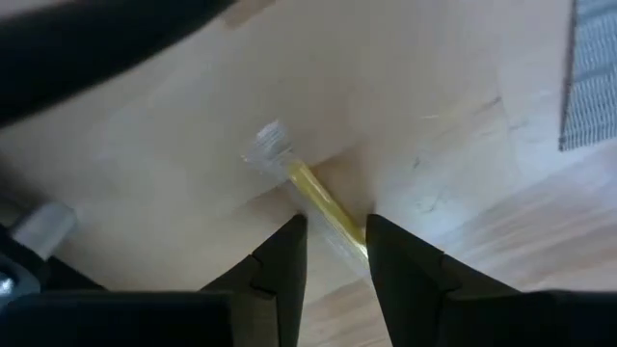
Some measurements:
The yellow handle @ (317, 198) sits 0.015m from the gripper's fingertips.
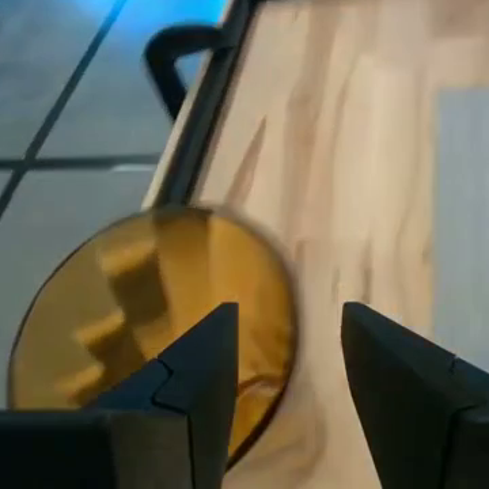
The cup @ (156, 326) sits 0.058m from the gripper's fingertips.
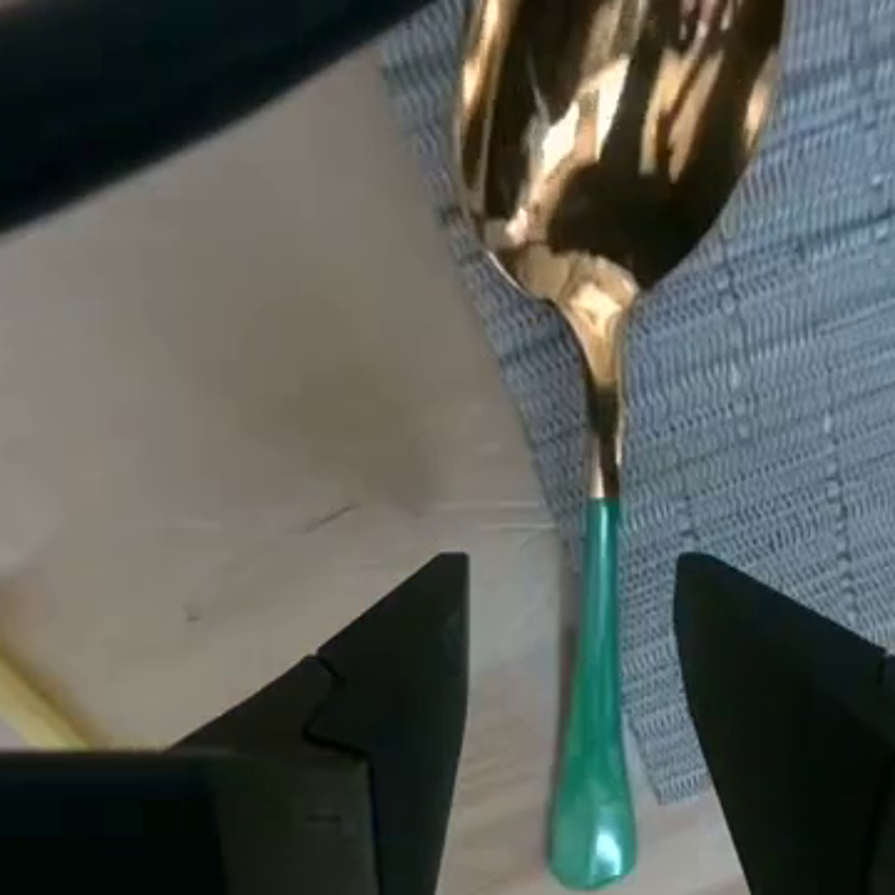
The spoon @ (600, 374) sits 0.031m from the gripper's fingertips.
